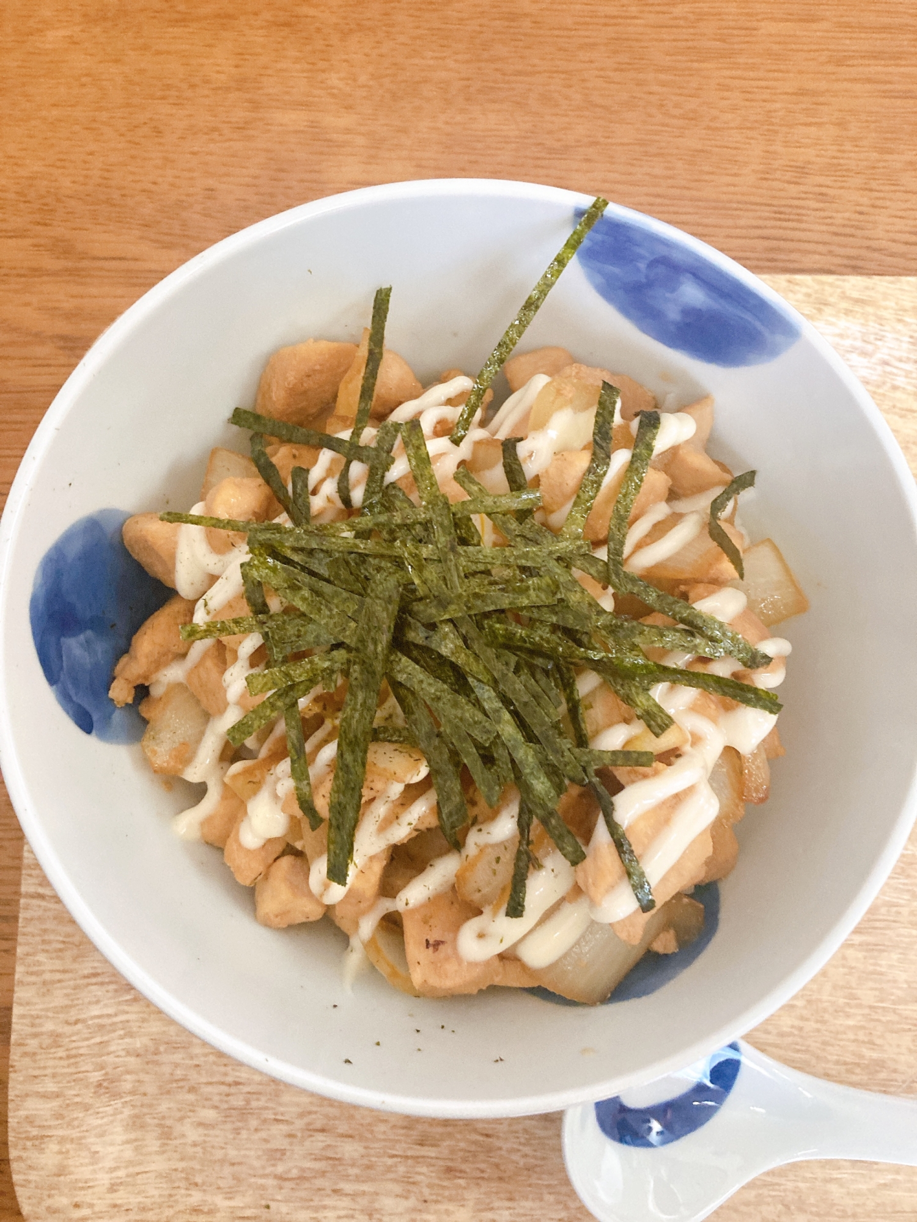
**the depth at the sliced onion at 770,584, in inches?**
8.2 inches

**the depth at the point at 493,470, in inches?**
8.0 inches

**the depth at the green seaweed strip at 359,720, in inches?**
7.3 inches

